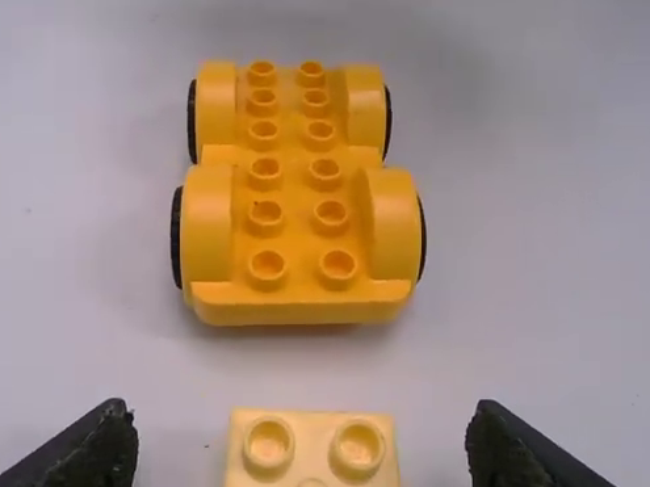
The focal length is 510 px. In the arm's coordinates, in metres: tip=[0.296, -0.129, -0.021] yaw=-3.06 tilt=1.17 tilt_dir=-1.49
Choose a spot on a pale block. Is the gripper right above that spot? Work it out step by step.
Pale block: at (314, 482)
Going straight down, the gripper lands at: (298, 434)
Offset right in the picture ≈ 0.003 m
Offset up in the picture ≈ -0.009 m
Picture right, in the arm's axes = (cos(yaw), sin(yaw)) = (cos(-3.06), sin(-3.06)) = (-0.997, -0.082)
Picture up, in the arm's axes = (-sin(yaw), cos(yaw)) = (0.082, -0.997)
Move = offset right · picture right + offset up · picture up = 0.003 · (-0.997, -0.082) + (-0.009) · (0.082, -0.997) = (-0.004, 0.009) m
New position = tip + move = (0.296, -0.129) + (-0.004, 0.009) = (0.292, -0.120) m
Distance to move = √((-0.004)² + 0.009²) = 0.010 m
Lined up (within 0.02 m)? 0.010 < 0.02, so yes
